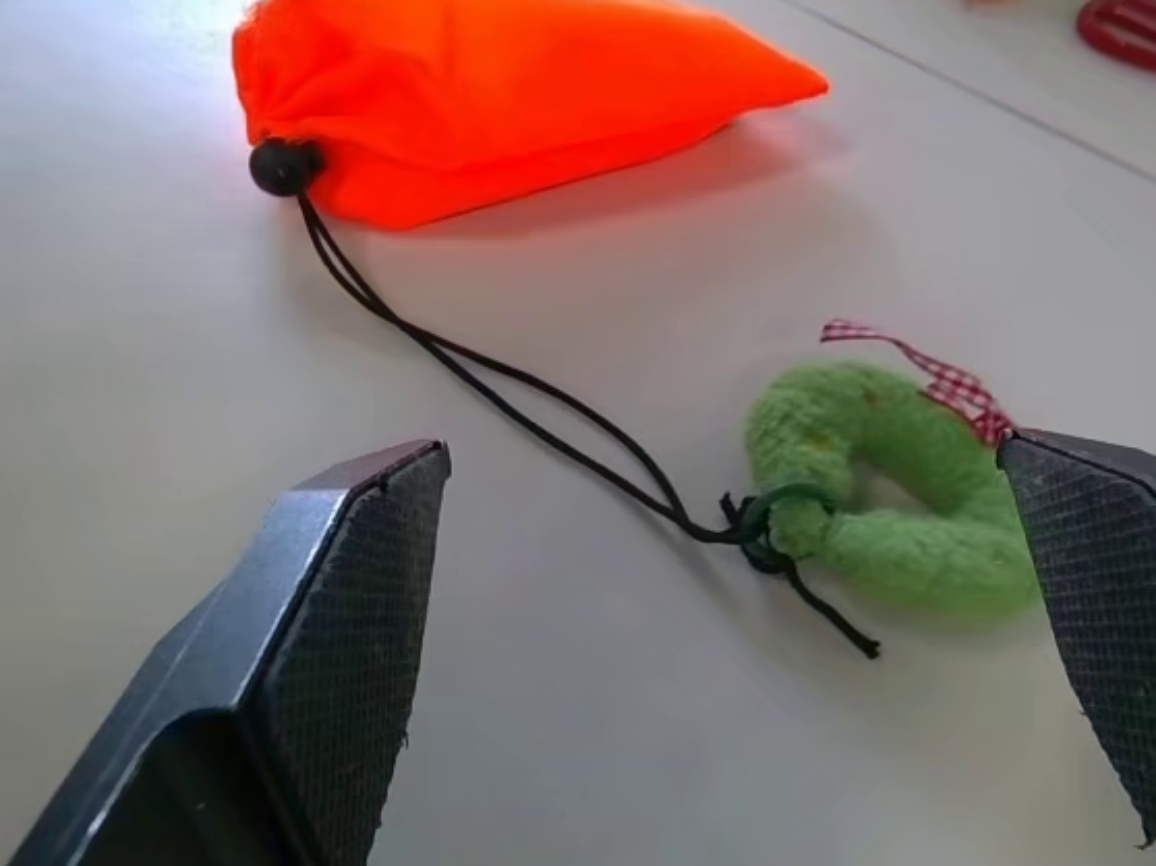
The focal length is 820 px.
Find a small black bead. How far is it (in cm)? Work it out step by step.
Pixel: (284, 166)
Endpoints: (249, 167), (324, 167)
Size in pixels = 324 - 249 = 75 px
Actual size: about 2.0 cm
Distance from the camera = focal length * actual size / size in pixels = 820 * 2.0 / 75 = 21.9 cm
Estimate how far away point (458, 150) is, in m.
0.233
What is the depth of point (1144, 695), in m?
0.073
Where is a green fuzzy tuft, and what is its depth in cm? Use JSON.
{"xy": [954, 564], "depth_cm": 16.3}
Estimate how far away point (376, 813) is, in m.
0.073
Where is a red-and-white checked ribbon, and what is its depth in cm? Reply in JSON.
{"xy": [966, 400], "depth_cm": 19.4}
